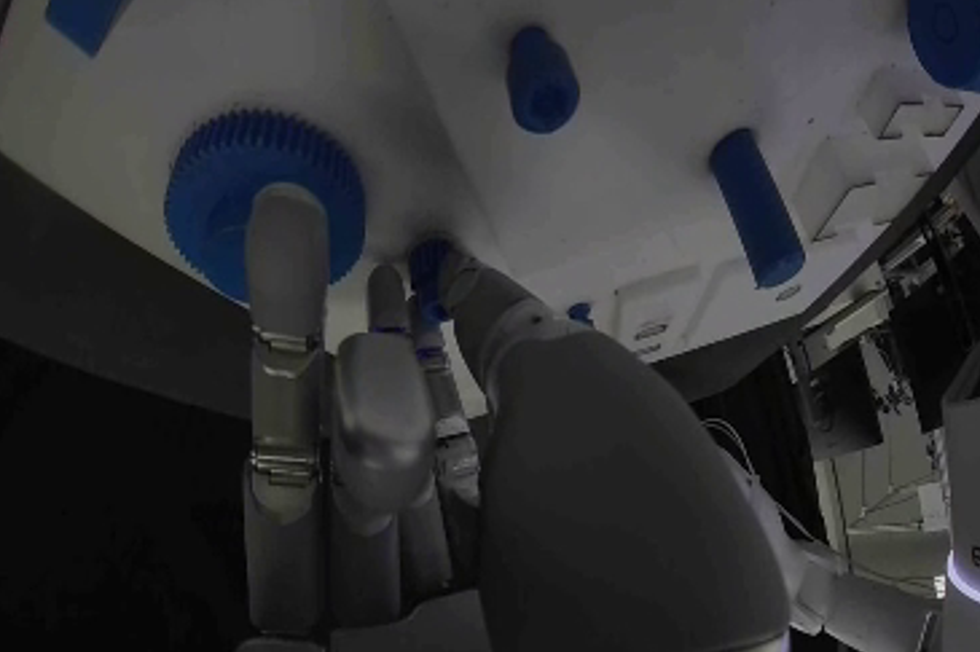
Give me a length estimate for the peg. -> It's about 19 mm long.
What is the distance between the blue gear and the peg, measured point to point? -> Around 80 mm, point to point.
